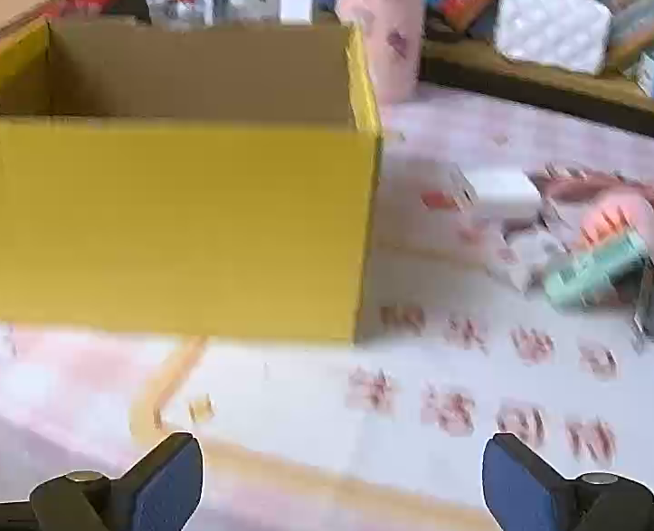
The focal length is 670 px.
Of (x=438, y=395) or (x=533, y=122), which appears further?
(x=533, y=122)

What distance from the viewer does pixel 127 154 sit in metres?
0.29

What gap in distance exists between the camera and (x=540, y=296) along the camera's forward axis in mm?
409

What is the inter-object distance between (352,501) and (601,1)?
68.4 centimetres

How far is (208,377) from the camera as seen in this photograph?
327 mm

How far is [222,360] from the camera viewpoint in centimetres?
33.8

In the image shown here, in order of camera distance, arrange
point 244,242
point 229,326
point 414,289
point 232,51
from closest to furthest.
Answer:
point 244,242
point 229,326
point 414,289
point 232,51

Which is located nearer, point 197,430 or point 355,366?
point 197,430

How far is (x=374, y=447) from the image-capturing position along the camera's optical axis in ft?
0.97

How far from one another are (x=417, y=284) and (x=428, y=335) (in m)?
0.05

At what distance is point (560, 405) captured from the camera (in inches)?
12.88

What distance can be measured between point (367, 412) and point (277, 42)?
28.5cm

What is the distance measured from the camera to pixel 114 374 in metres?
0.32

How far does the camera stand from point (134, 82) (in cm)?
48.5

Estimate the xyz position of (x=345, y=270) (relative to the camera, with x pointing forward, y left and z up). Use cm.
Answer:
(32.6, -0.9, -0.3)

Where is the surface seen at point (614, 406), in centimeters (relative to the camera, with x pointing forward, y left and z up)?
(32.7, -15.1, -7.4)

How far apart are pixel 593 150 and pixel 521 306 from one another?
31.4 centimetres

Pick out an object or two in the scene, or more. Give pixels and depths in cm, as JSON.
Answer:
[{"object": "pink cylinder", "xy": [386, 14], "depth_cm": 62.7}, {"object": "open yellow cardboard box", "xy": [146, 218], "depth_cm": 30.8}]
